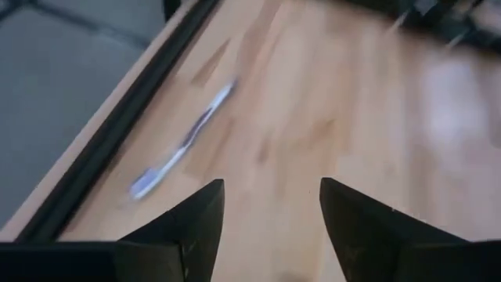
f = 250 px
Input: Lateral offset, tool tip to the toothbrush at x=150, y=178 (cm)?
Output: Left 10.9 cm
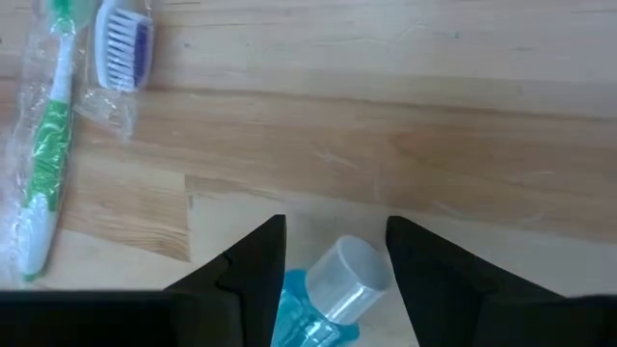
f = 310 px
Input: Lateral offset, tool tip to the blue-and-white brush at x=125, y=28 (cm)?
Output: Left 7.5 cm
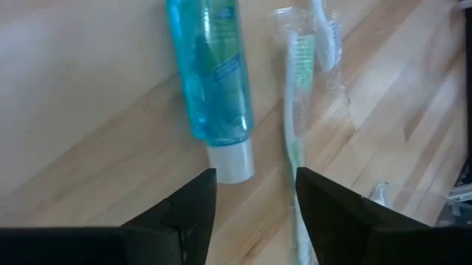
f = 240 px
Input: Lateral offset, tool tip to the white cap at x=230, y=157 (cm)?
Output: Left 1.4 cm
